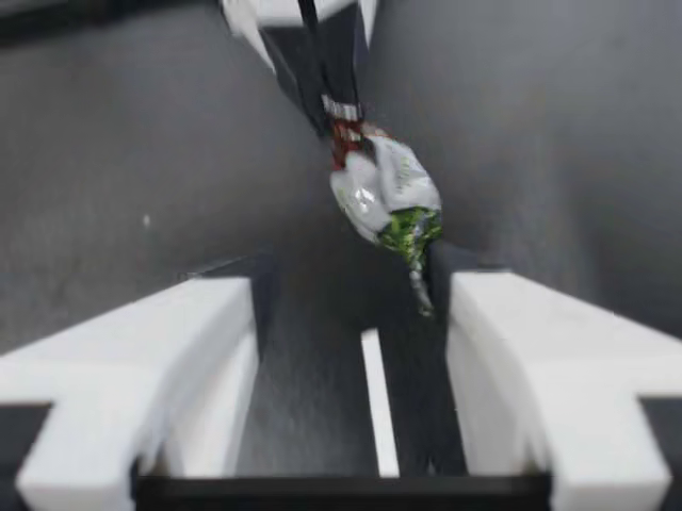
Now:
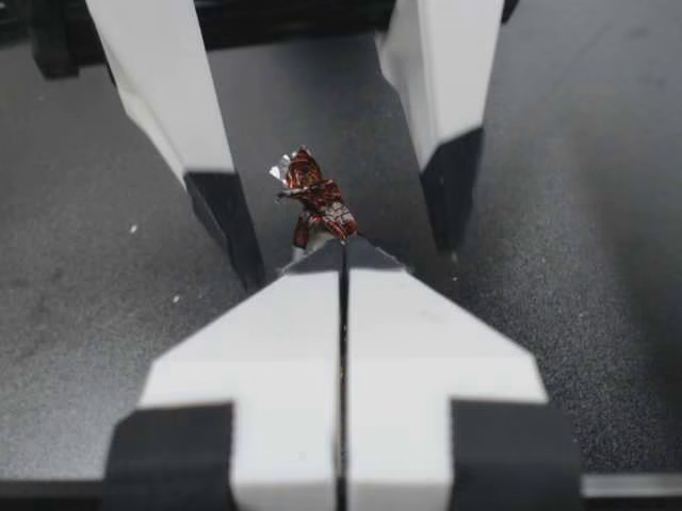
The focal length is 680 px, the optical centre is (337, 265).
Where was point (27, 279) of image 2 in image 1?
[47, 266]
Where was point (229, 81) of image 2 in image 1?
[235, 84]
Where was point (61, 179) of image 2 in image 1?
[78, 174]
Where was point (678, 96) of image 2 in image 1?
[650, 99]
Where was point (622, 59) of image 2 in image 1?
[600, 65]
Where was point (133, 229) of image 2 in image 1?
[146, 220]
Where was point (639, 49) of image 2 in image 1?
[616, 56]
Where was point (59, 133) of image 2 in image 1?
[75, 132]
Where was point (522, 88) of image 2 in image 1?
[508, 92]
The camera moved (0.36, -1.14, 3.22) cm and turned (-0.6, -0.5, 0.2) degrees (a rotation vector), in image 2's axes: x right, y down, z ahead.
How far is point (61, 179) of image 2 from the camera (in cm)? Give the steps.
In image 1: (78, 174)
Lens distortion: small
With the camera's turn undone = (78, 174) rotated by (0.6, 0.5, -0.2) degrees = (84, 168)
Shift in x = 84 - 61 = 23 px
Pixels from centre = 84 - 337 = -253 px
Depth = (focal length * move right - pixels from centre * move ahead) / shift = (680 * 0.36 - (-253) * 3.22) / 23 = (244.8 - (-814.66)) / 23 = 1059.46 / 23 = 46.1 cm
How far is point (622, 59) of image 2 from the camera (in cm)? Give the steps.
In image 1: (600, 65)
Lens distortion: small
With the camera's turn undone = (600, 65) rotated by (0.6, 0.5, -0.2) degrees = (607, 56)
Shift in x = 607 - 622 = -15 px
Pixels from centre = 607 - 337 = 270 px
Depth = (focal length * move right - pixels from centre * move ahead) / shift = (680 * 0.36 - 270 * 3.22) / (-15) = (244.8 - 869.4) / (-15) = -624.6 / (-15) = 41.6 cm
